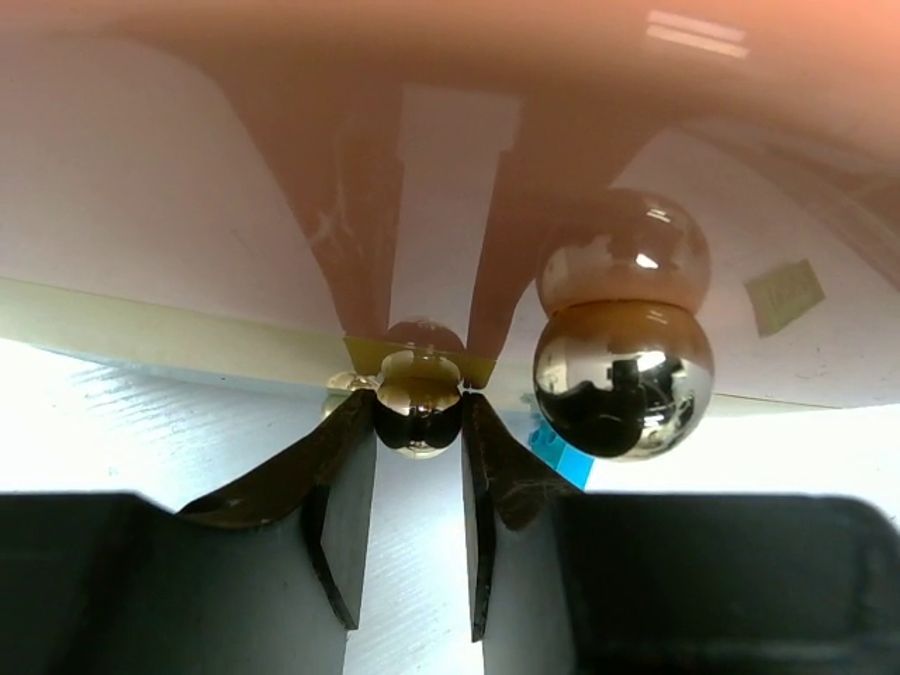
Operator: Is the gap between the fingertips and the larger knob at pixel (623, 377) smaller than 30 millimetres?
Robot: no
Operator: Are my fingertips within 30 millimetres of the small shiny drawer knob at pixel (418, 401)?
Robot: yes
